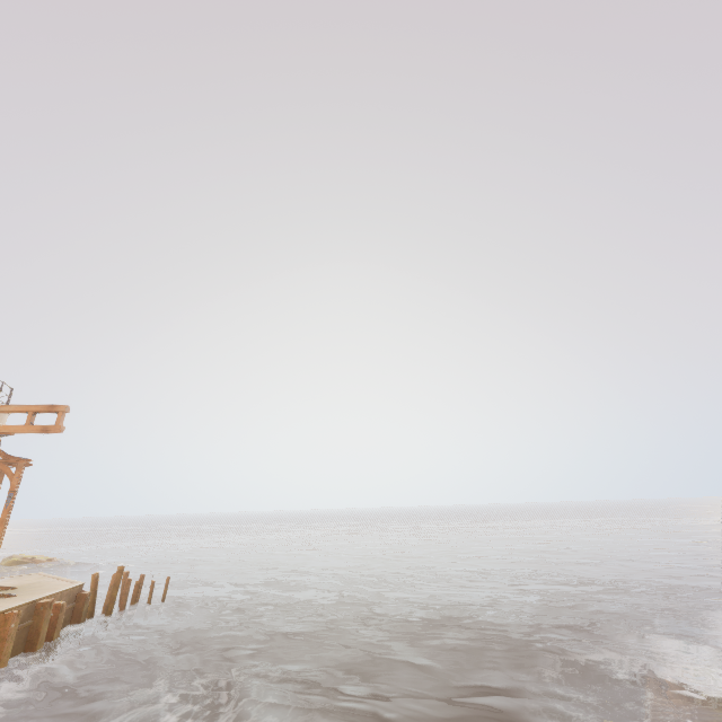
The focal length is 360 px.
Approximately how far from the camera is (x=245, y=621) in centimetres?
1819

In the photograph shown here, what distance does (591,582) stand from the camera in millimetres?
24031

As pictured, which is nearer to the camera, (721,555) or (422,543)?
(721,555)

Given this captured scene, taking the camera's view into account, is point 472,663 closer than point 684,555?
Yes

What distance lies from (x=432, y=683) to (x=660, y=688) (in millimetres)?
6253

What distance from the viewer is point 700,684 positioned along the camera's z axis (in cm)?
1011

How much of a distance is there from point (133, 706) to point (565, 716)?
11.9m

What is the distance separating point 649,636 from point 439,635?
27.1 ft

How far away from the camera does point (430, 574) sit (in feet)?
93.7

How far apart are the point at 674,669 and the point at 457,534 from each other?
59.2 m

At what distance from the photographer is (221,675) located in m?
12.3

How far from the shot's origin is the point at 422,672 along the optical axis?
1195 cm

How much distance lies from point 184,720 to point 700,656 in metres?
16.8

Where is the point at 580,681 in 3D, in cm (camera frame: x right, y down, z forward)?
(670, 980, 1102)

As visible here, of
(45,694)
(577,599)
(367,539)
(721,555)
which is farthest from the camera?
(367,539)

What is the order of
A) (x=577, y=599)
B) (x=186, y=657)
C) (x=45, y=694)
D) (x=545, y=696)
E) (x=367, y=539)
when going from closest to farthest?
(x=545, y=696) → (x=45, y=694) → (x=186, y=657) → (x=577, y=599) → (x=367, y=539)

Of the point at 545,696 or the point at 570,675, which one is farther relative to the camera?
the point at 570,675

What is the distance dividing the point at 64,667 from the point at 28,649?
1.69 meters

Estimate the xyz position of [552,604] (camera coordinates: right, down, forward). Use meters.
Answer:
(10.26, 13.05, 19.38)

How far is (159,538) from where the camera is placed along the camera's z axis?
259 ft

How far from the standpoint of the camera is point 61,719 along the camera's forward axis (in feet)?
32.6

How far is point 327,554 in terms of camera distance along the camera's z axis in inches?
1693

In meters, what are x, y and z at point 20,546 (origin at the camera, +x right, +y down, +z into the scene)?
(-65.89, 35.95, 69.94)
